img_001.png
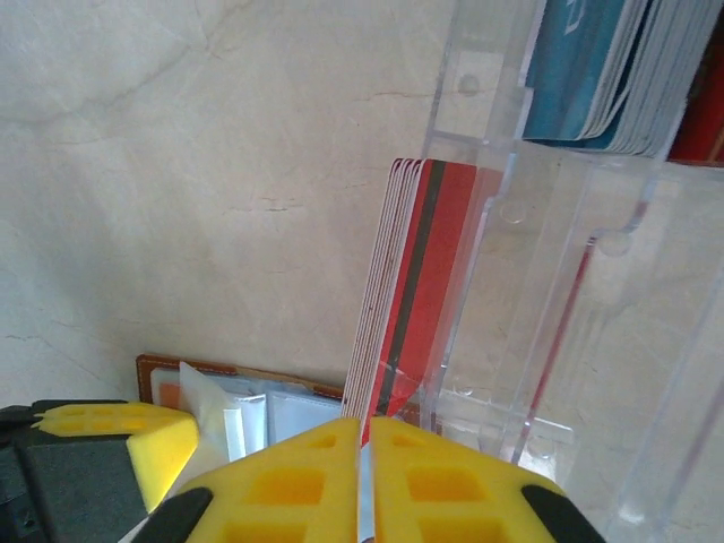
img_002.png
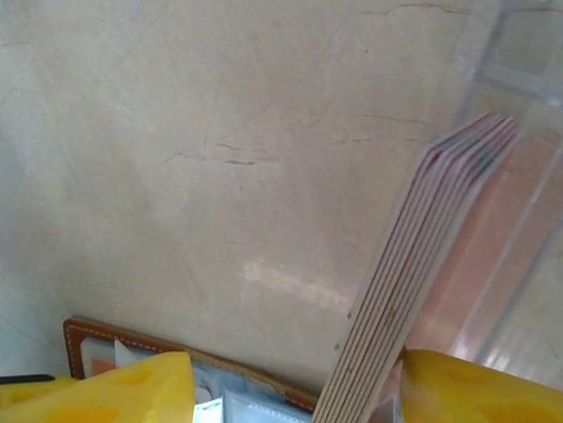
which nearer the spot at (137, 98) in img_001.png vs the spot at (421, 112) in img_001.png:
The spot at (421, 112) in img_001.png.
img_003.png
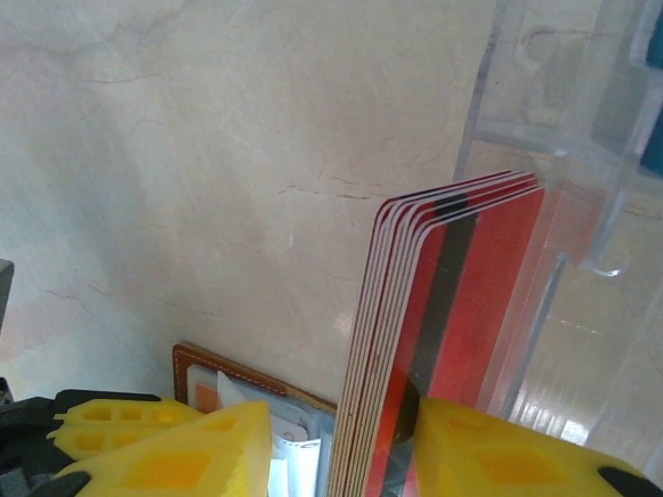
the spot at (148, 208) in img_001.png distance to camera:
20.8 cm.
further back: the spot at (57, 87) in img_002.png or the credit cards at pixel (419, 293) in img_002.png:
The spot at (57, 87) in img_002.png.
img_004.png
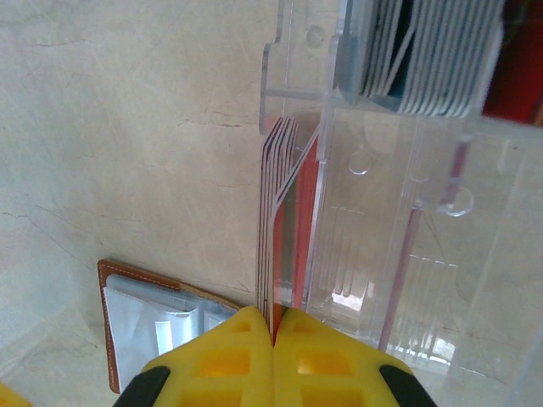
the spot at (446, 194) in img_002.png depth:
7.1 cm.
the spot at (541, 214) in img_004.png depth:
10.6 cm.
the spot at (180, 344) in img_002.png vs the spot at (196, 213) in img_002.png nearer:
The spot at (196, 213) in img_002.png.
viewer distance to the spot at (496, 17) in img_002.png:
10.3 cm.
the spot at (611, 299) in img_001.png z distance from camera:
15.6 cm.
